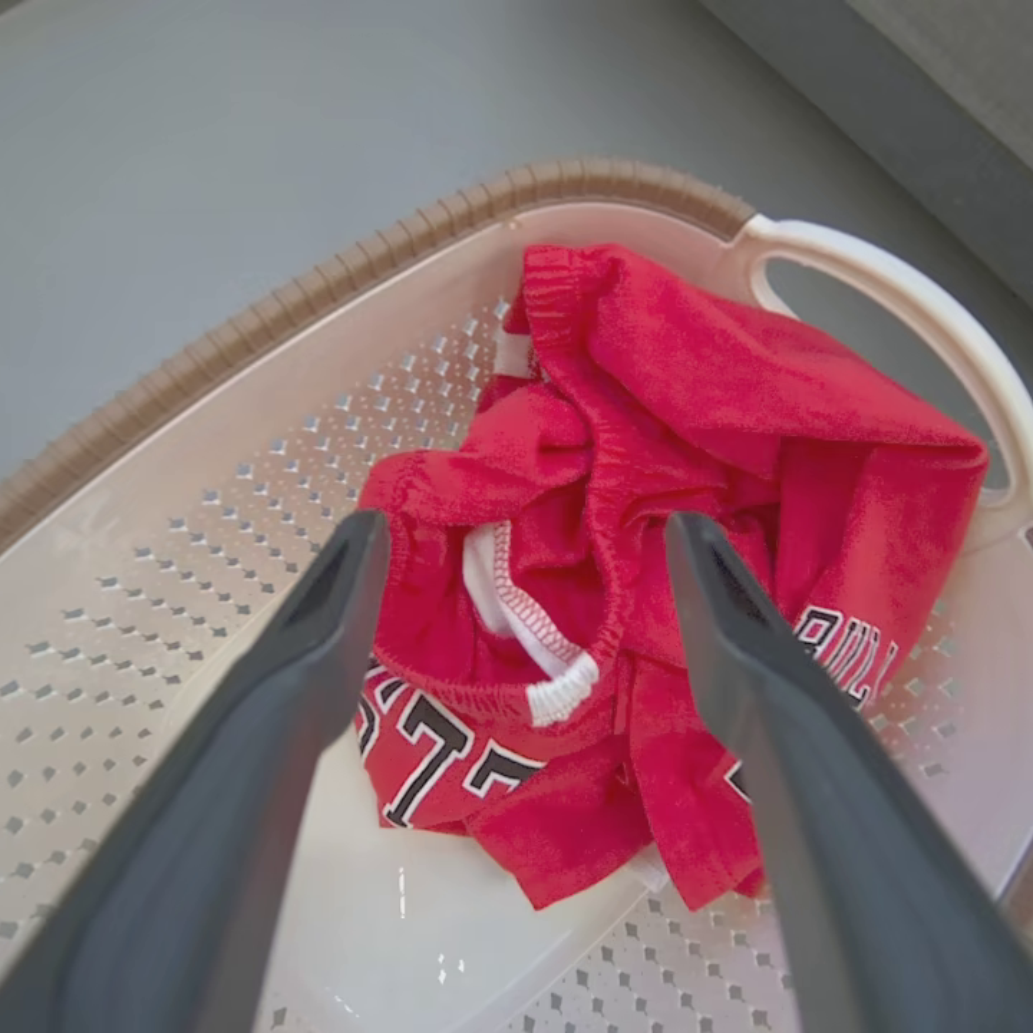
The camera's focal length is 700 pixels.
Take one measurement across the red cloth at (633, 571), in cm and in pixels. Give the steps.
Actual span ≈ 18.3 cm
Opposite edges: (466, 833), (795, 320)
Apparent span = √((795 − 466)² + (833 − 320)²) = 609 px
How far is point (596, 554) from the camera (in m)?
0.17
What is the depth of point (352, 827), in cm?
26.5
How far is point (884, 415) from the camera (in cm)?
16.3
